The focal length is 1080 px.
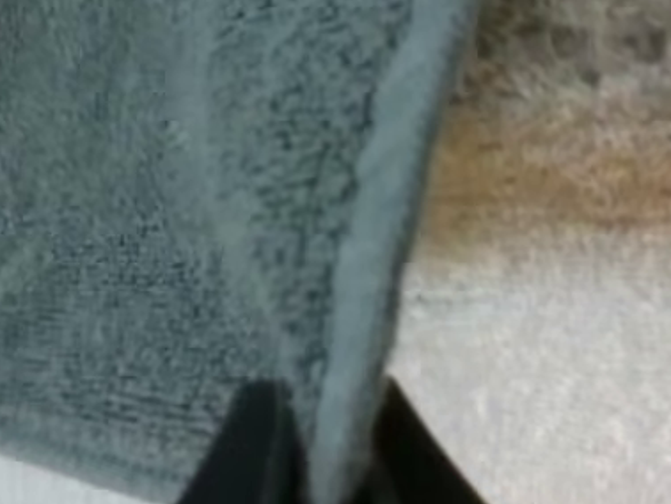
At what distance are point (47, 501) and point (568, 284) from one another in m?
0.20

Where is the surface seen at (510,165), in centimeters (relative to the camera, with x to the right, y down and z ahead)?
(3.4, -1.7, 21.3)

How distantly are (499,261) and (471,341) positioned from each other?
0.02m

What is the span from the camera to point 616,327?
0.21 m

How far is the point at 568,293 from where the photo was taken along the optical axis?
0.694ft

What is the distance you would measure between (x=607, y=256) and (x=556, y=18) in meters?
0.04

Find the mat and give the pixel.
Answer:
(639, 313)

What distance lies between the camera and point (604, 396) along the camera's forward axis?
21.1 centimetres

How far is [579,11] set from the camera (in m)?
0.20

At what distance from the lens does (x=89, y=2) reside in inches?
10.53

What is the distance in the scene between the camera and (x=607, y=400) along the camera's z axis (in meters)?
0.21

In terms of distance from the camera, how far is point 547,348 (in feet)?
0.71

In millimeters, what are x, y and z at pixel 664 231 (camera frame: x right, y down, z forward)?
(58, -4, 197)

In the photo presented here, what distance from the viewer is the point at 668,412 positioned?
8.02 inches

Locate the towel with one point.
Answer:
[91, 80]
